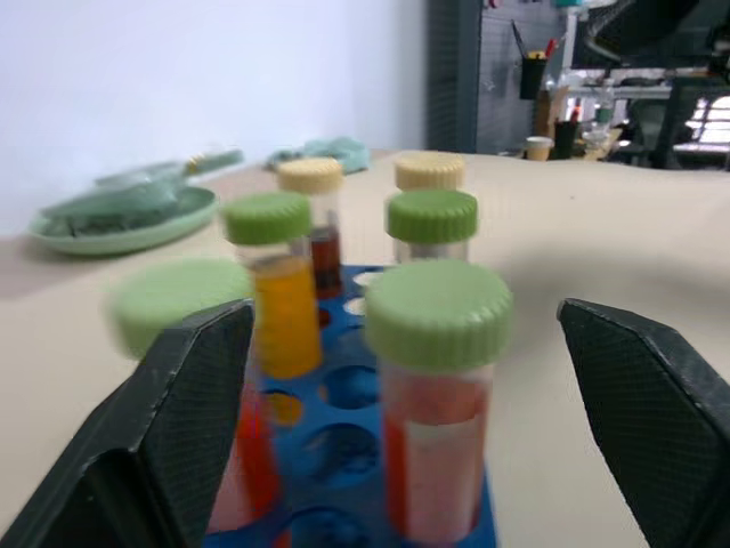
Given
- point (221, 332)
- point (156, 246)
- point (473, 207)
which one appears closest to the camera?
point (221, 332)

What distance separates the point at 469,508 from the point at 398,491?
2.1 centimetres

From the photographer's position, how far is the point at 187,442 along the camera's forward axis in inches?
2.68

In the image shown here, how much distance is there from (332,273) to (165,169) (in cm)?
35.4

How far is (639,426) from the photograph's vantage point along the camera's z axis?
0.239ft

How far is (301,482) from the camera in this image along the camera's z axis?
0.487 ft

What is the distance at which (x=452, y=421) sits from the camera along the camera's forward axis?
0.111 metres

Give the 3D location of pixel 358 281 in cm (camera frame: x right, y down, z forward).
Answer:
(-0.4, 0.1, 27.3)

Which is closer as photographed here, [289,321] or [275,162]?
[289,321]

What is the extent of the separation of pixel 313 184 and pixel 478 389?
15.4cm

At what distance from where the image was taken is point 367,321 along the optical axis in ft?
0.358

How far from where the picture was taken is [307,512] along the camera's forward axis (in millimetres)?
138

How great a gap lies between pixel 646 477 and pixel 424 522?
0.235 feet

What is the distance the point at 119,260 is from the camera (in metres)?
0.443

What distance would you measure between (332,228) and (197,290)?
0.141 metres

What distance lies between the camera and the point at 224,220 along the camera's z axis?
0.174m

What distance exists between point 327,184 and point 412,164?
45 mm

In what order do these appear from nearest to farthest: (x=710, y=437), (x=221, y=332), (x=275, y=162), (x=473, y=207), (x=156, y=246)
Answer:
(x=710, y=437), (x=221, y=332), (x=473, y=207), (x=156, y=246), (x=275, y=162)

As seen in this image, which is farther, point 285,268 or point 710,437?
point 285,268

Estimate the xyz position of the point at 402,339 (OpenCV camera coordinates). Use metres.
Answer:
(0.008, 0.013, 0.101)

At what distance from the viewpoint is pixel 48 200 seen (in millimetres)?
552

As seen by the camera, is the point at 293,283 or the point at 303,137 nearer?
the point at 293,283

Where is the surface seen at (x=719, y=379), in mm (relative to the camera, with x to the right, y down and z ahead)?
(51, 14, 64)
